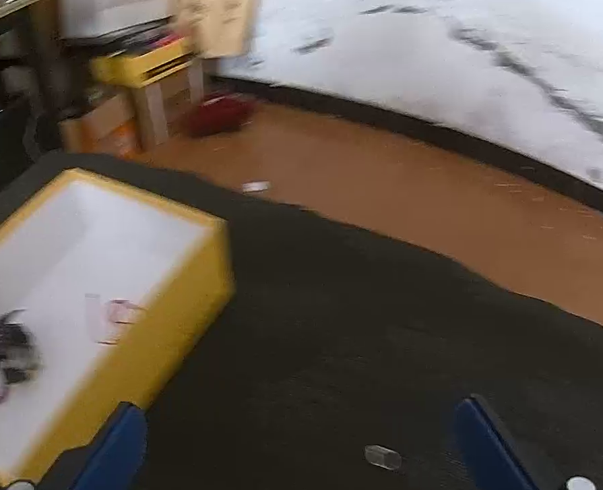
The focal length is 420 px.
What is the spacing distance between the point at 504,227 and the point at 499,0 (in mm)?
795

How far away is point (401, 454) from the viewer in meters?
0.34

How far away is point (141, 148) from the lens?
1.47 m

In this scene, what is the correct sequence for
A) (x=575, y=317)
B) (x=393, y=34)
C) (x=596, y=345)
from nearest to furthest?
(x=596, y=345), (x=575, y=317), (x=393, y=34)

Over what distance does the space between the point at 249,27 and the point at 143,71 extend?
1.726 ft

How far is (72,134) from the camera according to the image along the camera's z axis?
113.5 cm

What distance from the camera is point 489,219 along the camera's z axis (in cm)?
129.2

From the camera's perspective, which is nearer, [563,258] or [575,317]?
[575,317]

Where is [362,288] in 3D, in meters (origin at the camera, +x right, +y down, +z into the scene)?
(0.071, 0.050, 0.482)

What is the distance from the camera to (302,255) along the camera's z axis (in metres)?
0.52

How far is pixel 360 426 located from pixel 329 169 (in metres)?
1.15

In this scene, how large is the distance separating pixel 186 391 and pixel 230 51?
58.42 inches

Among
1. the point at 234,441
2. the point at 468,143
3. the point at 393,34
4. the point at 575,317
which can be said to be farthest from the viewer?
the point at 468,143

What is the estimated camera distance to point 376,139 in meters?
1.59

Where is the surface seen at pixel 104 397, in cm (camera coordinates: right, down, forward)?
(-15.8, 11.7, 28.7)

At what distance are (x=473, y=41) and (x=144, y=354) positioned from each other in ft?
4.71

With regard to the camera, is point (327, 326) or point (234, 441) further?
point (327, 326)

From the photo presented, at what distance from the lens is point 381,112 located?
5.187 ft

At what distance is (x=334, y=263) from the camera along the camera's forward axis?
1.666 feet

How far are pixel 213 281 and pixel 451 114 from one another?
135.2cm

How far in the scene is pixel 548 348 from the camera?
1.404 ft

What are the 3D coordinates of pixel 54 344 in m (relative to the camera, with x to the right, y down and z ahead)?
(-0.283, 0.105, 0.401)

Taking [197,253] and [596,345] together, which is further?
[596,345]
